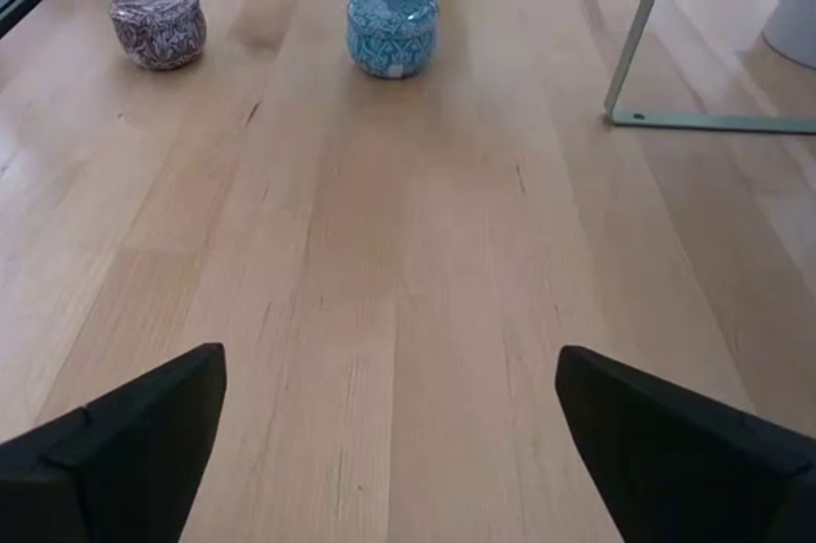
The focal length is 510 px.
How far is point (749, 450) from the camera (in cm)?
6.2
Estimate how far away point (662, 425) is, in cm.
7.5
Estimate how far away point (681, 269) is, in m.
0.240
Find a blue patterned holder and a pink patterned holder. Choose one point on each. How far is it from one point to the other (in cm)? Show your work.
Blue patterned holder: at (391, 24), depth ~ 32.8 cm
Pink patterned holder: at (159, 25), depth ~ 33.8 cm
Difference in the image plane ~ 15.4 cm
Depth difference = 33.8 - 32.8 = 1.0 cm
Straight-line distance = sqrt(difference in the image plane**2 + depth difference**2) = sqrt(15.4**2 + 1.0**2) = 15.4 cm
